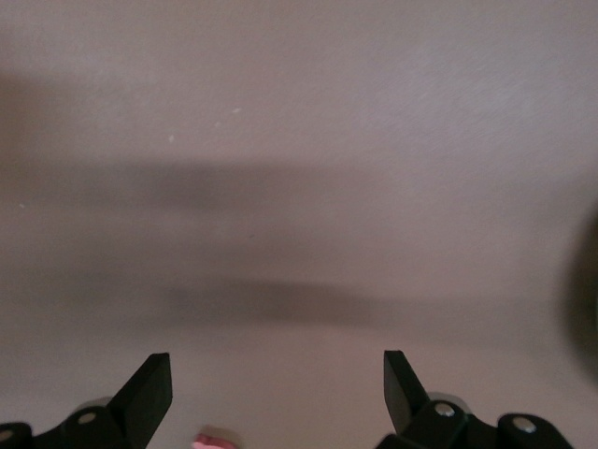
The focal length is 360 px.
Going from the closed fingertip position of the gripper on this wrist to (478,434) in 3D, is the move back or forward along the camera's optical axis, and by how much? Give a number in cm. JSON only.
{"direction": "back", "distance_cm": 6.5}

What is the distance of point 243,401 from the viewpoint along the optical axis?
269 mm

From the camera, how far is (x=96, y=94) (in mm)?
229

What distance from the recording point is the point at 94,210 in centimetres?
24.5

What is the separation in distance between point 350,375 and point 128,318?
166mm

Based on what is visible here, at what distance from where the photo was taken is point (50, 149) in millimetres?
239

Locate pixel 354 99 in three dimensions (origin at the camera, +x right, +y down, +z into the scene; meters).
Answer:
(0.032, -0.076, 0.216)

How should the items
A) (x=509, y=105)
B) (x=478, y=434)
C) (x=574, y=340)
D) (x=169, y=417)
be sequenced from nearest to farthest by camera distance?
(x=478, y=434)
(x=509, y=105)
(x=574, y=340)
(x=169, y=417)

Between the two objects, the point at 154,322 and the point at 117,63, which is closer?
the point at 117,63

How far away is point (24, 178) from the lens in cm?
24.5

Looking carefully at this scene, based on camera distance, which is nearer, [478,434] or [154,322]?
[478,434]

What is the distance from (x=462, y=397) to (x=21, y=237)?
0.333 metres

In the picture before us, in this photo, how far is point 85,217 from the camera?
247mm

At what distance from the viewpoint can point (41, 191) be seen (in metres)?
0.246

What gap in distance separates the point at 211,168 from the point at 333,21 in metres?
0.114

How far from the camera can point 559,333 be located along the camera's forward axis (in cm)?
23.7

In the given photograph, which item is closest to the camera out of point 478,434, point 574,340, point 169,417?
point 478,434

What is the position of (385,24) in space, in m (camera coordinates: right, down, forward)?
(0.048, -0.115, 0.206)

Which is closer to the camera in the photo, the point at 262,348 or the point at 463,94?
the point at 463,94

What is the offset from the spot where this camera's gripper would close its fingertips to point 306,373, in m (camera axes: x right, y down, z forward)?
(0.015, 0.046, 0.095)

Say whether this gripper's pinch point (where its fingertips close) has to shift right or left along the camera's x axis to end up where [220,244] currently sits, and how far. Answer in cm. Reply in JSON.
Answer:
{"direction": "left", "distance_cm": 4.3}

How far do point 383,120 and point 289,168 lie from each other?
6.4 centimetres

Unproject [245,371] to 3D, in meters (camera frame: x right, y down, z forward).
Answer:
(-0.041, 0.106, 0.263)

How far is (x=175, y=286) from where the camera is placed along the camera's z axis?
253 mm

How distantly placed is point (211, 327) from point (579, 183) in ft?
0.836

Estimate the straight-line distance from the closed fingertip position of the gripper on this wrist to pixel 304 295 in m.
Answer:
0.084

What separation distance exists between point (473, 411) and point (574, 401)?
0.219ft
